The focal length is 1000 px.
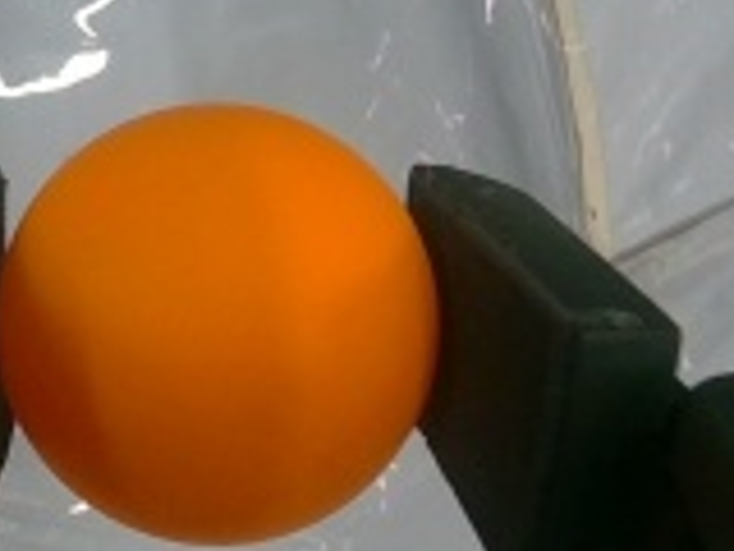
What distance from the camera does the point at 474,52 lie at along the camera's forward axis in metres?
0.33

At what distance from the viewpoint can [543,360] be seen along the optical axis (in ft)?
0.27

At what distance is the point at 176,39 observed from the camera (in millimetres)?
309

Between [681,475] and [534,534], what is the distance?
1.3 centimetres

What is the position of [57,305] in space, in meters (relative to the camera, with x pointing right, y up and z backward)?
(-0.028, -0.003, -0.088)

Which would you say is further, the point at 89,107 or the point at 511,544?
the point at 89,107

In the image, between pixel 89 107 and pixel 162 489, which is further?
pixel 89 107

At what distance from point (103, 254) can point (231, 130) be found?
1.9 centimetres

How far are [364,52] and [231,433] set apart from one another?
0.25m

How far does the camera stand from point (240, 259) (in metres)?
0.09

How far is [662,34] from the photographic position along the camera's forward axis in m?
0.34

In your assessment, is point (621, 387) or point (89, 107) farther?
point (89, 107)

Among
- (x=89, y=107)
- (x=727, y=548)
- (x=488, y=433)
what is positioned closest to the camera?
(x=727, y=548)

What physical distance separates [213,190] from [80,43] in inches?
9.15

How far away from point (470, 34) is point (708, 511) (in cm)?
27.0

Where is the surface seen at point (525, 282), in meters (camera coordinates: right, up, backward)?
(0.012, -0.001, -0.087)

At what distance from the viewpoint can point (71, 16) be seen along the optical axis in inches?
11.94

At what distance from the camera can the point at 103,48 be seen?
0.30 metres

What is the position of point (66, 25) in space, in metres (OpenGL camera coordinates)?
(-0.094, 0.079, -0.303)

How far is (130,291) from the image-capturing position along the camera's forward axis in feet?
0.29

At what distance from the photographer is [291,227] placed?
0.09 m

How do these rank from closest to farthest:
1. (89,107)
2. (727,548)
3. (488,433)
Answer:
(727,548) → (488,433) → (89,107)
